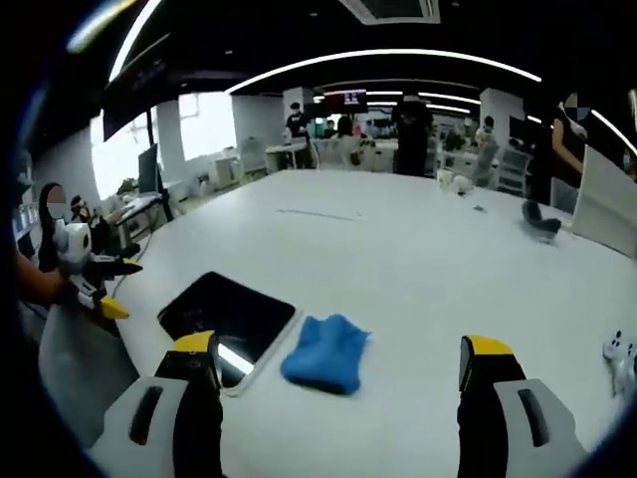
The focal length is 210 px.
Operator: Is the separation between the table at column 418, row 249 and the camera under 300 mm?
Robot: no
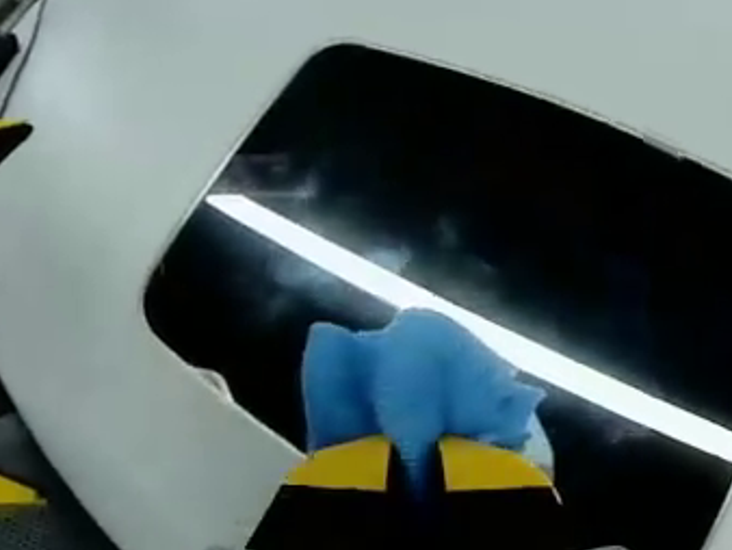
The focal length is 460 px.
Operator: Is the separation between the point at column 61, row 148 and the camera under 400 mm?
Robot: yes
